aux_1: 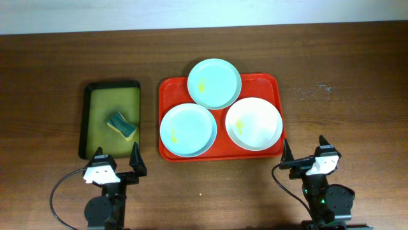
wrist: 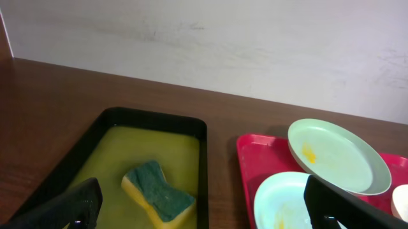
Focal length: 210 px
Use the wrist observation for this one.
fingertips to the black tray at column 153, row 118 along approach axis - 278 mm
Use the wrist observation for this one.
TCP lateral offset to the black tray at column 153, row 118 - Left: 97 mm
